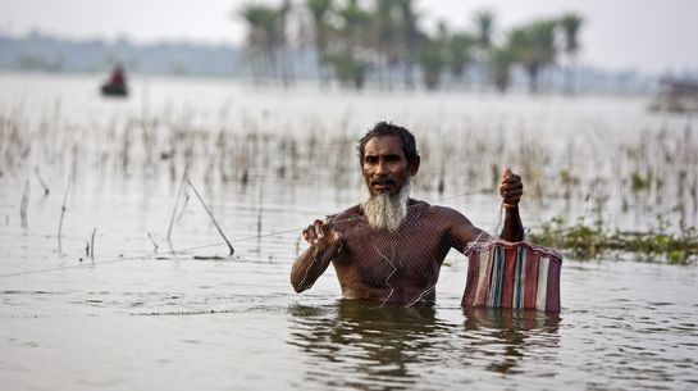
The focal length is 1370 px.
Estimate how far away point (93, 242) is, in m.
9.96
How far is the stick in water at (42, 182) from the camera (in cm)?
1445.7
